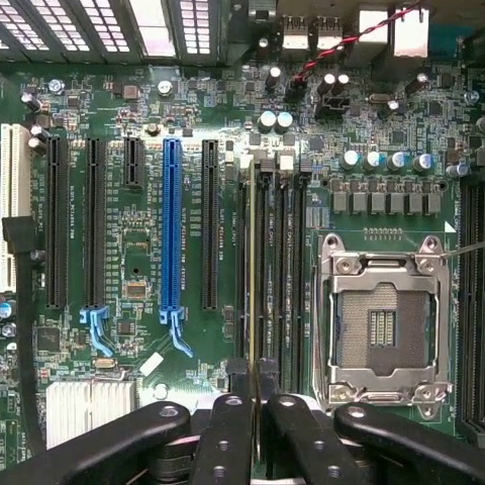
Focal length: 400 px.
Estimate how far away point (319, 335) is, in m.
0.214
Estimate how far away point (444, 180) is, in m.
0.220
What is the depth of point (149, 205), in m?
0.216
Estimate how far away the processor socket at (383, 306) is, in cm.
21.7
